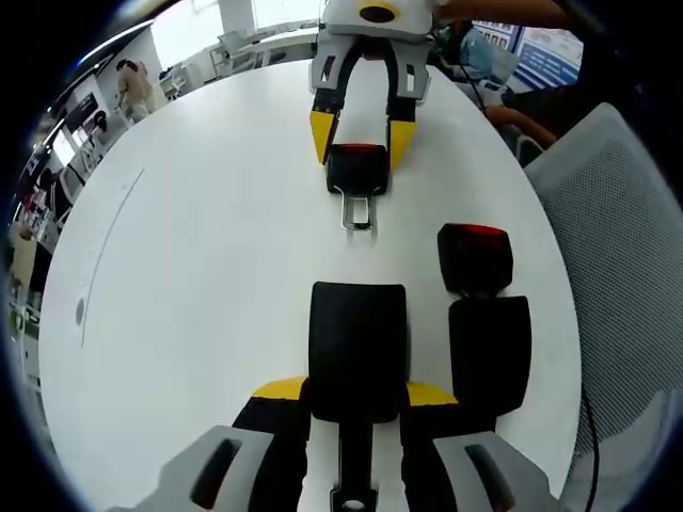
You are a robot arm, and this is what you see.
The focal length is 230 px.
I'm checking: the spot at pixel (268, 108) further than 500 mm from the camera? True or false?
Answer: false
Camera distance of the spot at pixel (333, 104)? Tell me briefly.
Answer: Roughly 153 mm from the viewpoint.
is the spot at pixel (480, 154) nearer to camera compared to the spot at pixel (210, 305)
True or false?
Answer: false
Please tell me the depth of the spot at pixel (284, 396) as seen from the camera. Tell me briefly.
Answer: 85 mm, roughly.
